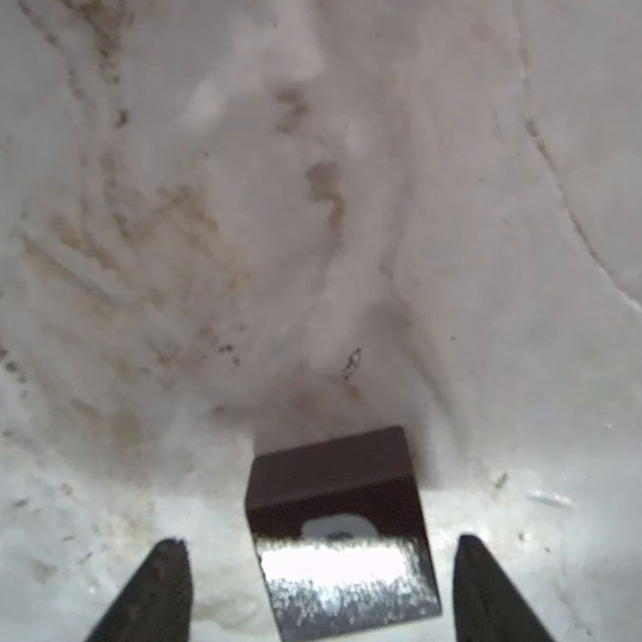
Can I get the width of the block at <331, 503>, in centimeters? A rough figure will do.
It measures about 3 cm.

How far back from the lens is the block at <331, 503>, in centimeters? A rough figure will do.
Looks like 9 cm.

